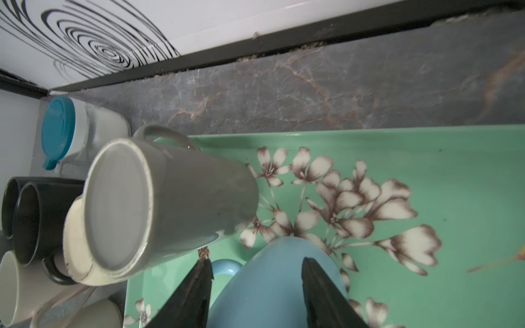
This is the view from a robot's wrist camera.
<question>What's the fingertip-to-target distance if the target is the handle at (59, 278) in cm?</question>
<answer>About 26.2 centimetres.</answer>
